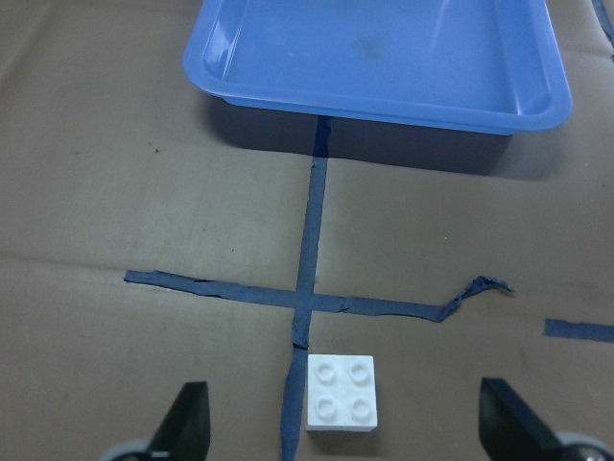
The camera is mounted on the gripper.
Q1. Is the TCP nearer the tape cross at x=305, y=303 or the block at x=342, y=394?
A1. block

